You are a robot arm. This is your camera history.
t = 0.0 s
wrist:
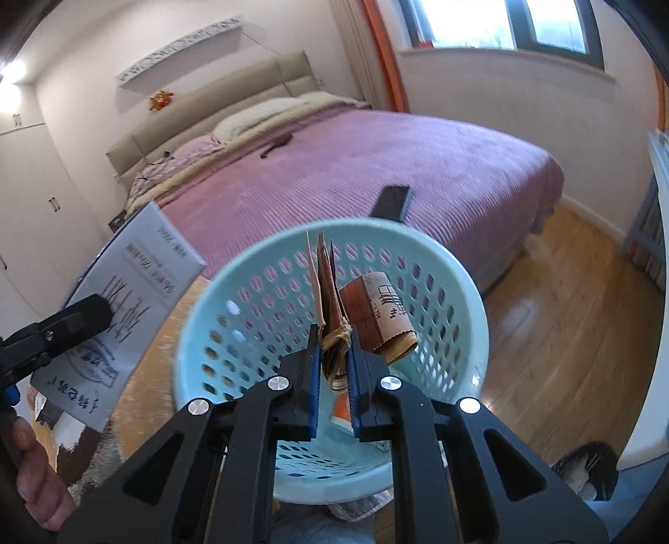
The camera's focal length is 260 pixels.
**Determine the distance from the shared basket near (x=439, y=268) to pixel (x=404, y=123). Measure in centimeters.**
Approx. 113.8 cm

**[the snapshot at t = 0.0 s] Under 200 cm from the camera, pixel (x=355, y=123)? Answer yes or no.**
Yes

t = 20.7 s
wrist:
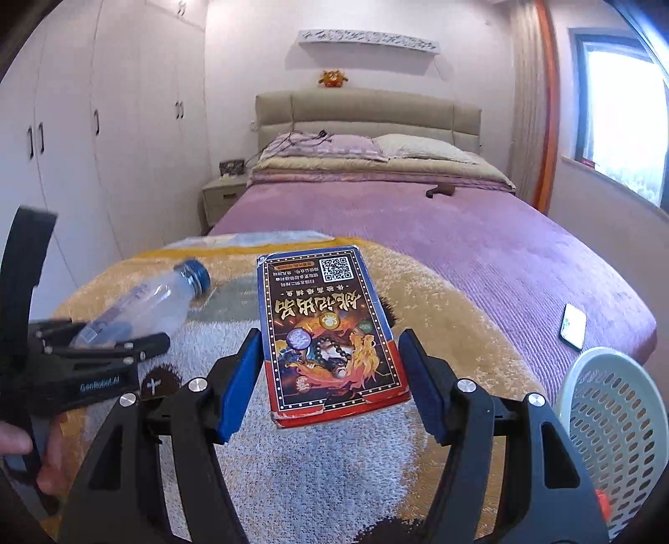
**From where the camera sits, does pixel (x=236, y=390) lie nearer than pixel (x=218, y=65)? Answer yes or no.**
Yes

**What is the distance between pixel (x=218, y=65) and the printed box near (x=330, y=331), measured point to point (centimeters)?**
Approx. 256.9 cm

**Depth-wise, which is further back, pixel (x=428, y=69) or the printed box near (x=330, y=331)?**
Pixel (x=428, y=69)

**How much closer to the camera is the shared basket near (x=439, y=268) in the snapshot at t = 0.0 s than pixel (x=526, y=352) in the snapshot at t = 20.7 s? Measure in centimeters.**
17.4 cm

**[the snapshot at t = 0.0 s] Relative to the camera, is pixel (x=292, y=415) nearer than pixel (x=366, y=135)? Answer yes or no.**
Yes

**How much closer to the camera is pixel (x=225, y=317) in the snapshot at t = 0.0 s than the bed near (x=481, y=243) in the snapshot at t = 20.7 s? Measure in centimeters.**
50.8 cm

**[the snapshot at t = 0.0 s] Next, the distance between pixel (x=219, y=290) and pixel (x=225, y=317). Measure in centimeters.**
Approx. 3.1 cm

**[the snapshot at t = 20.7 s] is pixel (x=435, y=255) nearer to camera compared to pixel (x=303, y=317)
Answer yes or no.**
No

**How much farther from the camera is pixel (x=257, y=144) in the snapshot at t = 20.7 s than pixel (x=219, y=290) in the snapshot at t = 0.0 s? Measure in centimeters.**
158.1 cm

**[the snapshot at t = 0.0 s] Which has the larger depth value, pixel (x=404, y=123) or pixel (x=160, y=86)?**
Pixel (x=160, y=86)

